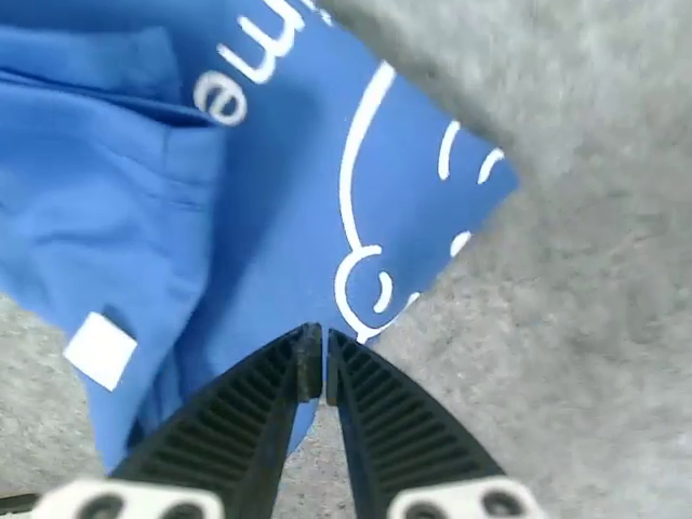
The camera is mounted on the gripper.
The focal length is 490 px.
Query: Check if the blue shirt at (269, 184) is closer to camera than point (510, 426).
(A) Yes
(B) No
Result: A
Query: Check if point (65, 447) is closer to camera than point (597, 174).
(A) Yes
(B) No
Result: B
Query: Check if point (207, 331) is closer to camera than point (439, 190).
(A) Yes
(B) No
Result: B
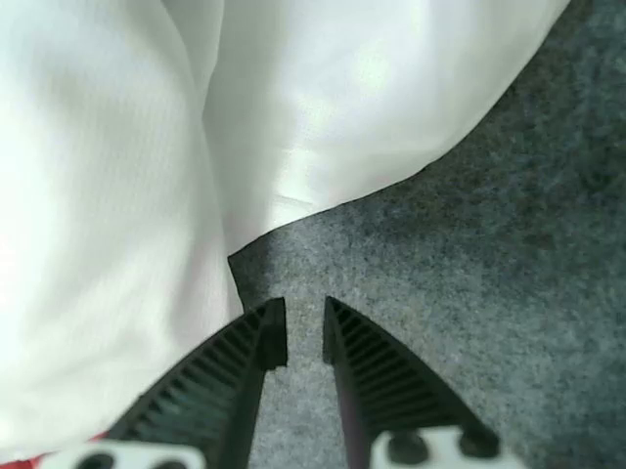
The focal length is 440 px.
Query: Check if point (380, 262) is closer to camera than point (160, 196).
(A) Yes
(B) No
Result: B
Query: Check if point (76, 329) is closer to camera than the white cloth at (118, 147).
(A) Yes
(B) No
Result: B
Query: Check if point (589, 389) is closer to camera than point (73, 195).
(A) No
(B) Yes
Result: A
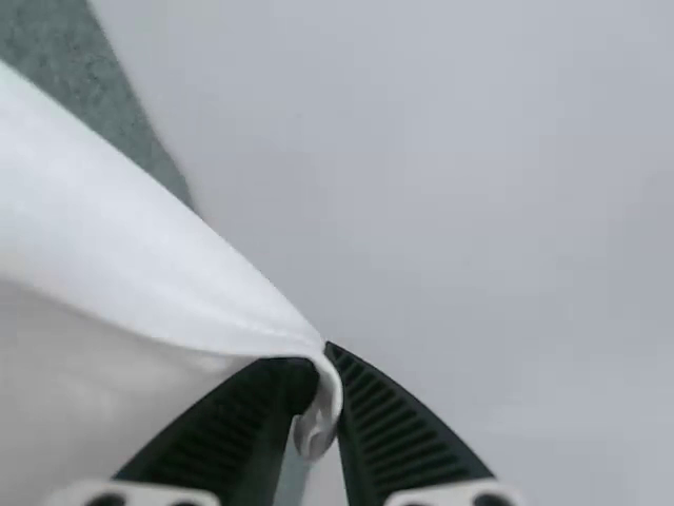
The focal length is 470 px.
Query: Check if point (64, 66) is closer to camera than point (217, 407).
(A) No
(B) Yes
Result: A
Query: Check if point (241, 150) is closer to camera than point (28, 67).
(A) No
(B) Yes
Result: A
